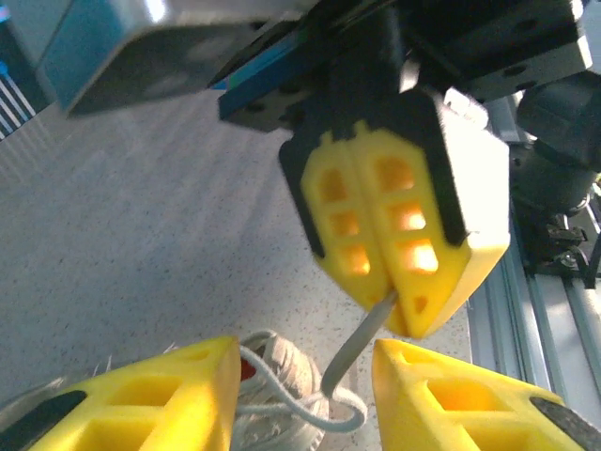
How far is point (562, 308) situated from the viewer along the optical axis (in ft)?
1.013

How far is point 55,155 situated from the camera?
1.811 ft

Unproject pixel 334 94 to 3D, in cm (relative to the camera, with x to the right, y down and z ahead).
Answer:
(0.9, -3.5, 9.8)

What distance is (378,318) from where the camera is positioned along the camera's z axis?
0.105 metres

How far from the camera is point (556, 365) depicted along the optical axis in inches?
10.89

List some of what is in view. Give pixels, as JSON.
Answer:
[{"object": "pale lace", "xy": [362, 342]}]

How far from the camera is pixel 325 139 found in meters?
0.104

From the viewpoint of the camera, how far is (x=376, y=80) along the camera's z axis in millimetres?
90

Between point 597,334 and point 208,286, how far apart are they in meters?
0.336

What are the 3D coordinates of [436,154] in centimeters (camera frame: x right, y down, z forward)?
(3.2, -1.6, 8.5)

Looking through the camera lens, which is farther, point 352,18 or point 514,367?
point 514,367

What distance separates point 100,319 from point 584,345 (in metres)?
0.416

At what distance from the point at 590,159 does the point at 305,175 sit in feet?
0.982

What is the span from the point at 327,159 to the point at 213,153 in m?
0.438

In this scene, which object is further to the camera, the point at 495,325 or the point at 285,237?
the point at 285,237

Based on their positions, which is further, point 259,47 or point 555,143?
point 555,143

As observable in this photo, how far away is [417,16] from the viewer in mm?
91

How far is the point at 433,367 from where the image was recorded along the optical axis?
0.242 ft
